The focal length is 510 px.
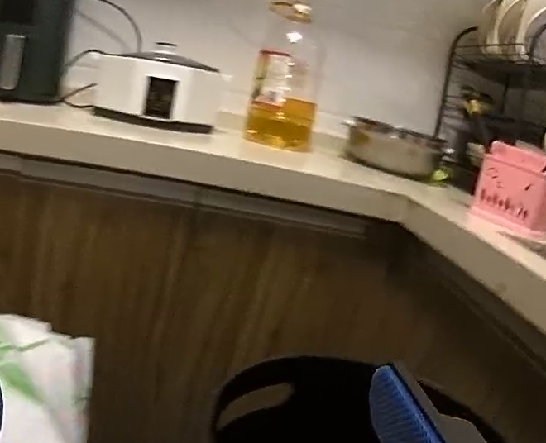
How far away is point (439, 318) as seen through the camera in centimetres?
70.0

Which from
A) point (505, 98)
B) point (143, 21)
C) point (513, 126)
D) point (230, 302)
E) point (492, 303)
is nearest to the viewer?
point (492, 303)

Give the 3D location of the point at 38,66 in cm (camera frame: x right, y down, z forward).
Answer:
(-49.6, -34.4, 97.1)

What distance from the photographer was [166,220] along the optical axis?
792 mm

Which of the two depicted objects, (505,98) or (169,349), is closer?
(169,349)

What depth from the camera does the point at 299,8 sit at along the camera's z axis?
107.0cm

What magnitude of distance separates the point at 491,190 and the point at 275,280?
41.5 centimetres

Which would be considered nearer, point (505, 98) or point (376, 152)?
point (376, 152)

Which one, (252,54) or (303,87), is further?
(252,54)

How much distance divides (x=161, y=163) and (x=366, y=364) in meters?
0.481

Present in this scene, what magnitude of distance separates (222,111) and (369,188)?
61.9 centimetres

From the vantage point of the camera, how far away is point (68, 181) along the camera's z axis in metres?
0.745

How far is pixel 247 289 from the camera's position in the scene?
0.848 meters

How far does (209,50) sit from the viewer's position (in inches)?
49.29

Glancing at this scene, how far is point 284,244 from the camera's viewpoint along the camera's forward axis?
838 mm

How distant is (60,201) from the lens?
750 mm

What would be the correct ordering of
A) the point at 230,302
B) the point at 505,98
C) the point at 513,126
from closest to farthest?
the point at 230,302 < the point at 513,126 < the point at 505,98

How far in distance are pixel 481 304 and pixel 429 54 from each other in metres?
0.980

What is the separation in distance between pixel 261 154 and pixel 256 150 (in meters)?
0.052

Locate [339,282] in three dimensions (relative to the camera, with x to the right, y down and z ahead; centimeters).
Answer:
(11.8, 10.4, 87.3)

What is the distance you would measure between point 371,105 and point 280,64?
396 mm

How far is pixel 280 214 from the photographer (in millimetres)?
823

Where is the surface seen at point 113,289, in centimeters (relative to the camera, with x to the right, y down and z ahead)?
(-26.3, 11.4, 80.5)
